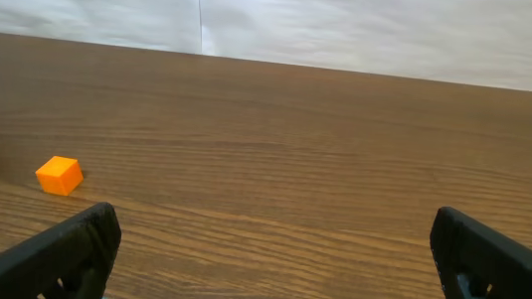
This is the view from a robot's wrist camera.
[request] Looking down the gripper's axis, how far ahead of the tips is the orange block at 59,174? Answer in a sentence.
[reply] Only counting the approach direction, the orange block at 59,174 is forward of the fingertip plane by 150 mm.
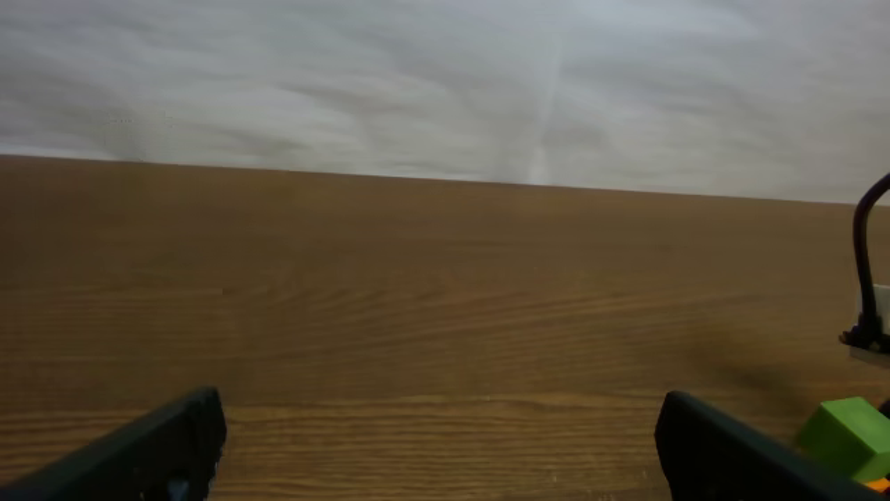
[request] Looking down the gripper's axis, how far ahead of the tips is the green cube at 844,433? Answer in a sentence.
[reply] Only counting the approach direction, the green cube at 844,433 is forward of the fingertip plane by 129 mm.
